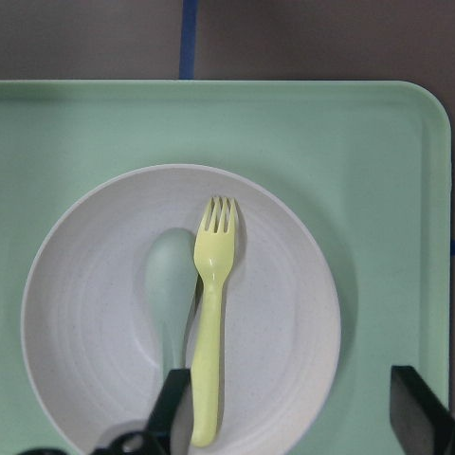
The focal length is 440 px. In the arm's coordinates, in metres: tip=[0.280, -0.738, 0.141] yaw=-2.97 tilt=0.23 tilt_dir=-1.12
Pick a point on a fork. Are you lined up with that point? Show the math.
Fork: at (213, 248)
Spot straight below the gripper: (290, 339)
Offset right in the picture: about -0.046 m
Offset up in the picture: about 0.059 m
Picture right, in the arm's axes = (cos(yaw), sin(yaw)) = (cos(-2.97), sin(-2.97)) = (-0.985, -0.171)
Picture up, in the arm's axes = (-sin(yaw), cos(yaw)) = (0.171, -0.985)
Move = offset right * picture right + offset up * picture up = -0.046 * (-0.985, -0.171) + 0.059 * (0.171, -0.985) = (0.055, -0.050) m
Goal = tip + move = (0.280, -0.738) + (0.055, -0.050) = (0.335, -0.788) m
Distance to move = sqrt(0.055^2 + (-0.050)^2) = 0.074 m
Lined up (within 0.02 m)? 0.074 >= 0.02, so no
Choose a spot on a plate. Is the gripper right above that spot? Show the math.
Plate: at (91, 353)
Spot straight below the gripper: (290, 339)
Offset right in the picture: about -0.132 m
Offset up in the picture: about -0.008 m
Picture right, in the arm's axes = (cos(yaw), sin(yaw)) = (cos(-2.97), sin(-2.97)) = (-0.985, -0.171)
Picture up, in the arm's axes = (-sin(yaw), cos(yaw)) = (0.171, -0.985)
Move = offset right * picture right + offset up * picture up = -0.132 * (-0.985, -0.171) + (-0.008) * (0.171, -0.985) = (0.129, 0.030) m
Goal = tip + move = (0.280, -0.738) + (0.129, 0.030) = (0.409, -0.708) m
Distance to move = sqrt(0.129^2 + 0.030^2) = 0.132 m
Lined up (within 0.02 m)? 0.132 >= 0.02, so no
